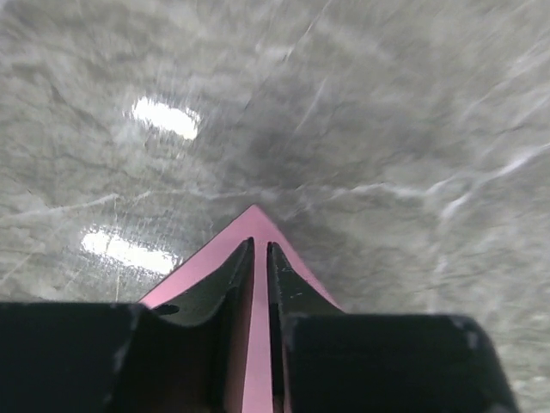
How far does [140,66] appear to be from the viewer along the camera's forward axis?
14.8cm

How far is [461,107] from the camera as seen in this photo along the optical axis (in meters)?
0.17

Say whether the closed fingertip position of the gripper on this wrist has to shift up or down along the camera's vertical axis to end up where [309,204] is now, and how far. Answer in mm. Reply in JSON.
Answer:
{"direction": "up", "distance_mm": 20}

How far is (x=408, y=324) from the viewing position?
3.3 centimetres

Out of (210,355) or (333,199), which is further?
(333,199)

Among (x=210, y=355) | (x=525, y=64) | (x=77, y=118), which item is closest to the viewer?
(x=210, y=355)

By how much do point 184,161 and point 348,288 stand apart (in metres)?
0.11

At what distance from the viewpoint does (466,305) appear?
19.6 cm

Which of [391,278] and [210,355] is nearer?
[210,355]

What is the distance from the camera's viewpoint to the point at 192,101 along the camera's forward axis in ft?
0.50

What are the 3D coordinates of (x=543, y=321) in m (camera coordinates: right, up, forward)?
(0.168, -0.070, 0.207)

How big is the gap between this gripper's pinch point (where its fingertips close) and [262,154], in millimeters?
46

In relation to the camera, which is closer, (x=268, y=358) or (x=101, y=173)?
(x=101, y=173)

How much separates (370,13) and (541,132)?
11.5 cm

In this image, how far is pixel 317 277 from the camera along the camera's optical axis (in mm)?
180

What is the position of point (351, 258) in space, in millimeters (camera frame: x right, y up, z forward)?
(42, -27, 180)

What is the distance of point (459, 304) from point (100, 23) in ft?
0.77

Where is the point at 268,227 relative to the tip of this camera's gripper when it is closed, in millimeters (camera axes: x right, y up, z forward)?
(3, 8, 21)

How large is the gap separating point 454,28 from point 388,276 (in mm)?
130

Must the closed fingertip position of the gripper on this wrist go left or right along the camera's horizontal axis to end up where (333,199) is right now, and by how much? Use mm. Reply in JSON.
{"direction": "right", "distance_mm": 37}

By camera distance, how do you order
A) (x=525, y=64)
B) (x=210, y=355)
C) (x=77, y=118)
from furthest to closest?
(x=525, y=64)
(x=77, y=118)
(x=210, y=355)

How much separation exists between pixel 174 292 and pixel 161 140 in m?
0.08

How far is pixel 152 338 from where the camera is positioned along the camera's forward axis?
0.04 meters

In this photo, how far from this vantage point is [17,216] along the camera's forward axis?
0.503ft

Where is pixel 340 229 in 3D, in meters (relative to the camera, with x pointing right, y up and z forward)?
(0.035, -0.011, 0.176)

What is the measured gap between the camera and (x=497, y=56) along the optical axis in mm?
169

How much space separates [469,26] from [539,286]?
15.5 cm
